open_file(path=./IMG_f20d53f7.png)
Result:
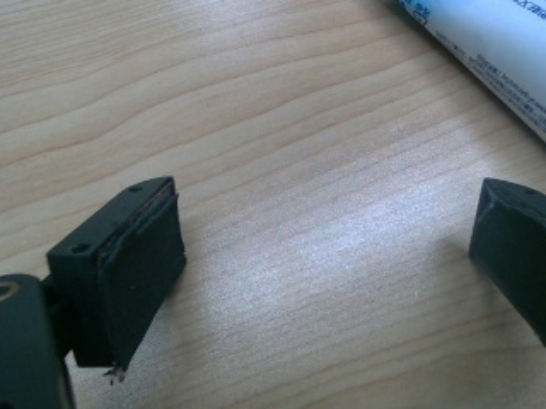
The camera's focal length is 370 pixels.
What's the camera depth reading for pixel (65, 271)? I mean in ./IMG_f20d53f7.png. 6 centimetres.
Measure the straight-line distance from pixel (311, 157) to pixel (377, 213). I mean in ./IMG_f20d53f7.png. 3 centimetres.
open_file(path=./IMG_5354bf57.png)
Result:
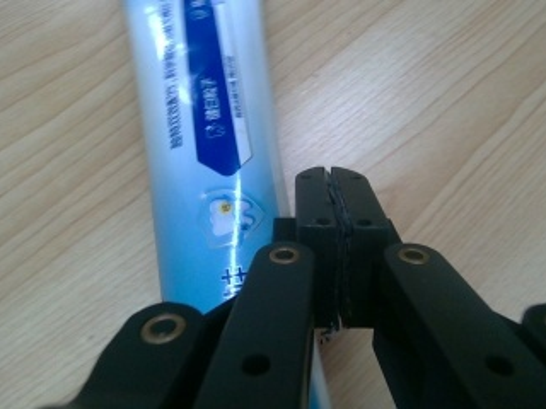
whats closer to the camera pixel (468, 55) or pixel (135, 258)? Pixel (135, 258).
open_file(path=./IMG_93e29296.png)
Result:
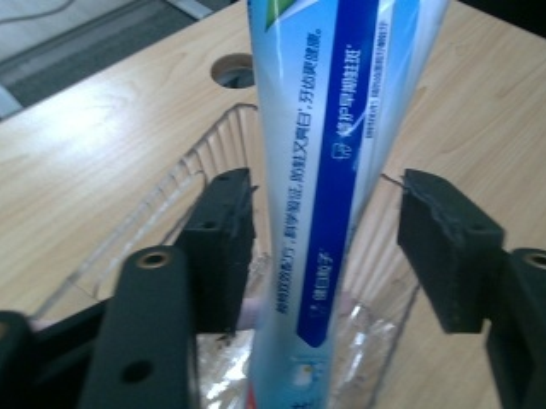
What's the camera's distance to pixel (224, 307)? 8 centimetres.
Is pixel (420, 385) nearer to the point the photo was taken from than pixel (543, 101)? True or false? True.
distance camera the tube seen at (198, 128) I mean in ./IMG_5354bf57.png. 11 centimetres.
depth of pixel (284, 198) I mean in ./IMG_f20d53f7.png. 11 centimetres.
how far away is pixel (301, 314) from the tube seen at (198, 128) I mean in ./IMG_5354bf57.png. 7 centimetres.
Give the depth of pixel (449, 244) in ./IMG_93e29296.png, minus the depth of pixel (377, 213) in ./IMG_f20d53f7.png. -3 centimetres.
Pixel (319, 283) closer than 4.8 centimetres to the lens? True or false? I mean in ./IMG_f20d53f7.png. False.
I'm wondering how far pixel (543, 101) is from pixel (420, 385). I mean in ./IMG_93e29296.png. 27 centimetres.
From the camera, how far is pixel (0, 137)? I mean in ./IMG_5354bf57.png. 14 centimetres.
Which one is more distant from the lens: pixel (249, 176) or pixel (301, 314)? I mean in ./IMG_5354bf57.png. Pixel (249, 176).
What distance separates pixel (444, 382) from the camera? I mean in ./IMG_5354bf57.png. 5 centimetres.
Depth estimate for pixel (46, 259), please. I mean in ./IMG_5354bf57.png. 13 centimetres.
